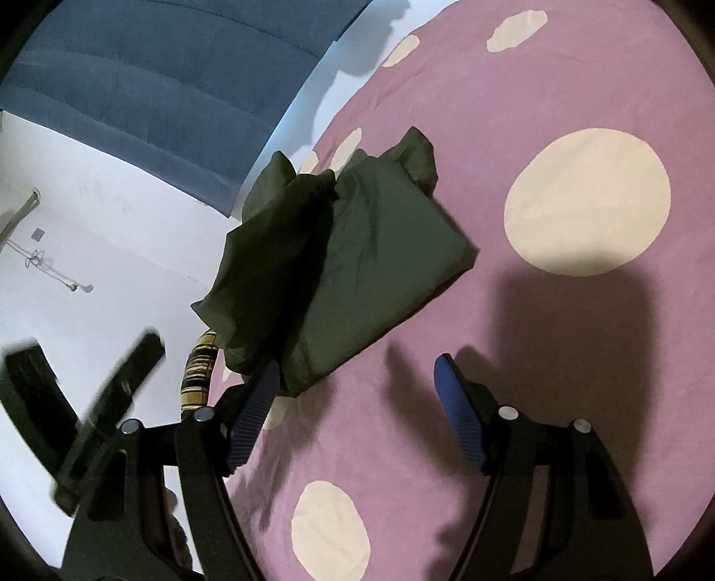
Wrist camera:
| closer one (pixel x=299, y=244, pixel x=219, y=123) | Pixel x=299, y=244. |
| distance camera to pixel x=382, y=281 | 19.6 centimeters. |
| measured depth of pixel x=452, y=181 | 20.7 centimeters. |
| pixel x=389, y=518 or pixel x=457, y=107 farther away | Pixel x=457, y=107. |
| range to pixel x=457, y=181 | 20.2 centimeters. |
